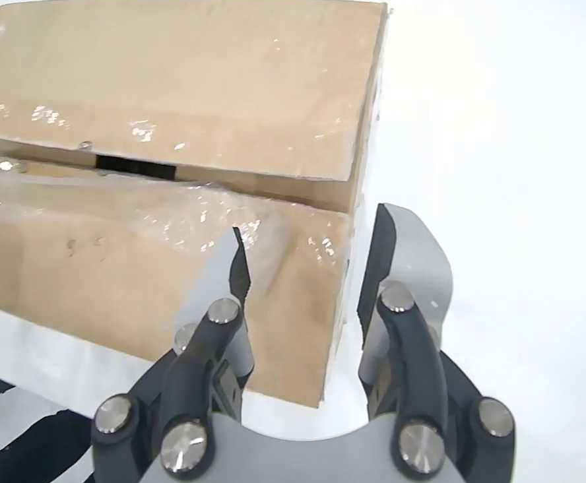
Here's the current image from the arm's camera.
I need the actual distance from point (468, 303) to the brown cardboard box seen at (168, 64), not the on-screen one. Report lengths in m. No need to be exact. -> approximately 0.33 m
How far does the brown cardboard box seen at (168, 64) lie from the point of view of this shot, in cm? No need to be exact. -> approximately 18 cm
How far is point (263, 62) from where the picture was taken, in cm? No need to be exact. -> approximately 18 cm
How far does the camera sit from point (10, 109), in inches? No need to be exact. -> approximately 8 in
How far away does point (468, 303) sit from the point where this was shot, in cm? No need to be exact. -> approximately 31 cm
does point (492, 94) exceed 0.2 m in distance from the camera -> yes
